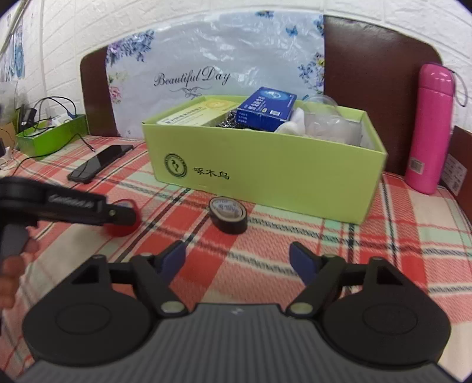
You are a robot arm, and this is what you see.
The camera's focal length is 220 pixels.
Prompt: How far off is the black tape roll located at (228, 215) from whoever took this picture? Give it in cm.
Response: 21

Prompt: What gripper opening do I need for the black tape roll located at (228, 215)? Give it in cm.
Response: 4

